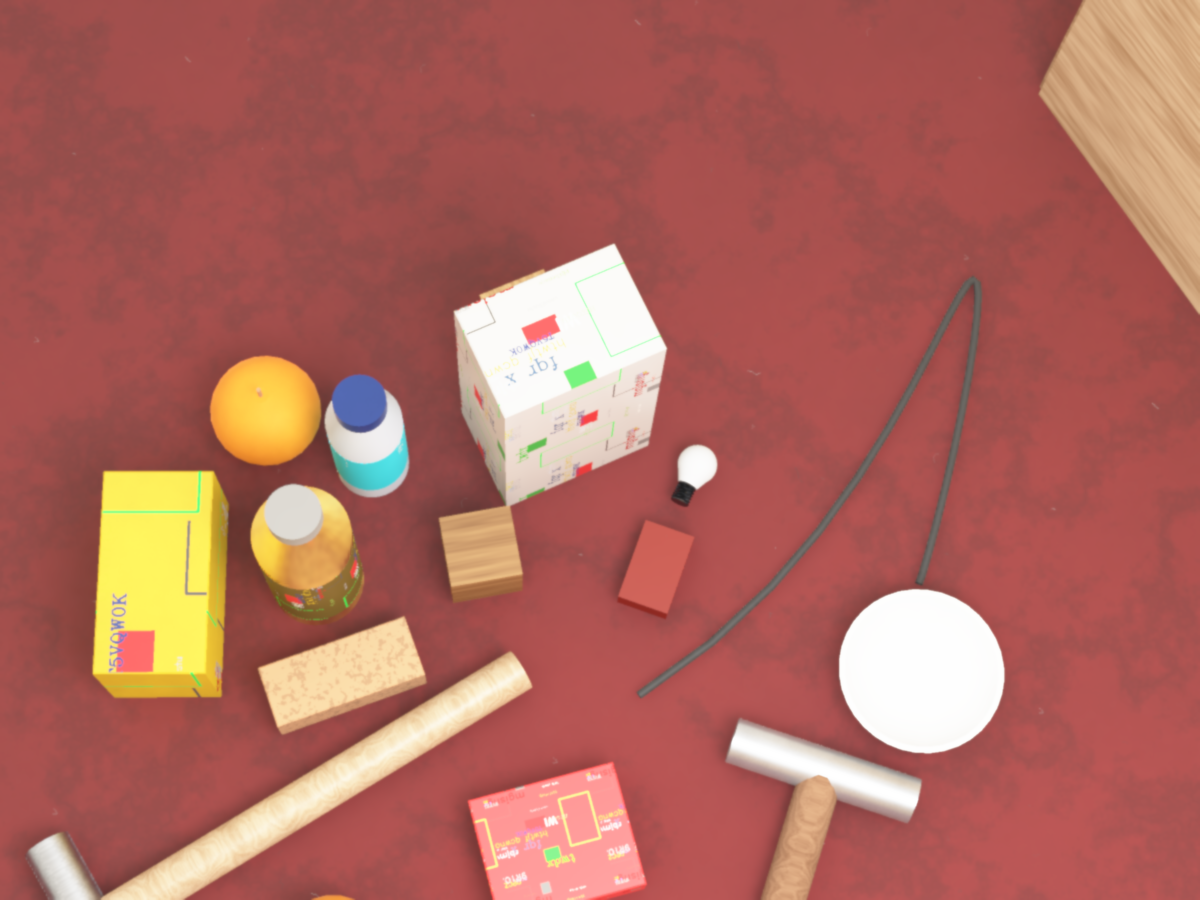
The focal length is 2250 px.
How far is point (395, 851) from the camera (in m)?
1.294
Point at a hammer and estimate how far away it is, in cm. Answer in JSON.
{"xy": [815, 797], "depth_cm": 128.5}
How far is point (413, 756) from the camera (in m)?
1.293
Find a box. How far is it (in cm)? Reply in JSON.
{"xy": [559, 839], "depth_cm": 127.2}
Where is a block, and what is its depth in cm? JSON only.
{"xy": [655, 569], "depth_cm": 133.1}
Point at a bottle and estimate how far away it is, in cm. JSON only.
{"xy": [308, 554], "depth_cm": 121.1}
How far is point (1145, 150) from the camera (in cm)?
135.8
